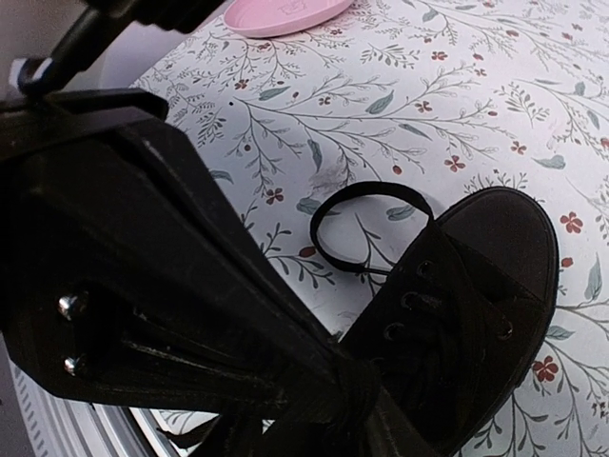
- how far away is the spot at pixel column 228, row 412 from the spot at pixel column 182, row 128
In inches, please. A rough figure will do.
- ~12 inches
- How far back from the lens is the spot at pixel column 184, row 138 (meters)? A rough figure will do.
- It's roughly 0.08 meters from the lens.
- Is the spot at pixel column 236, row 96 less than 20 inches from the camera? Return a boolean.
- True
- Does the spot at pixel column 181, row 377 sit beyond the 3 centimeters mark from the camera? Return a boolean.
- True
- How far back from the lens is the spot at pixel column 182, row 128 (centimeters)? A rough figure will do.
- Approximately 32 centimeters.
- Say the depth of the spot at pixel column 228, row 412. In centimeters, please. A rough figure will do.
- Close to 7 centimeters.
